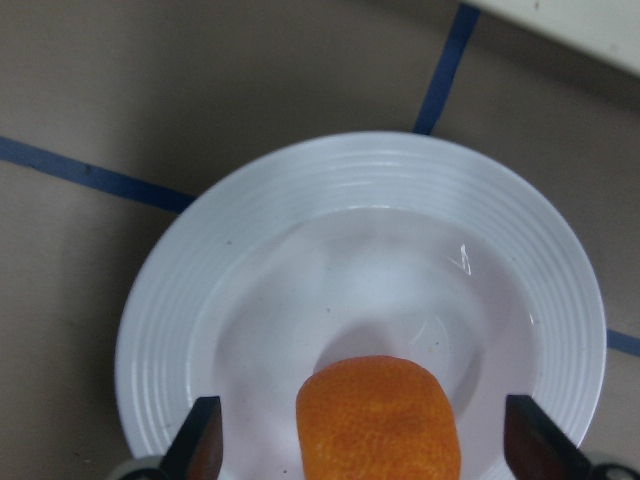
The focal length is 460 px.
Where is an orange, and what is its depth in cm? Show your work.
Pixel: (381, 420)
Edge pixels: (297, 418), (454, 418)
Span in pixels = 454 - 297 = 157 px
Actual span ≈ 6.5 cm
Depth = focal length * actual span / span in pixels = 460 * 6.5 / 157 = 19.0 cm
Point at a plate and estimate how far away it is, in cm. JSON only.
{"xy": [350, 161], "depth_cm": 18.7}
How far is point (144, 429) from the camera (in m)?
0.21
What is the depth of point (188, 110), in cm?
20.7
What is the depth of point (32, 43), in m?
0.19
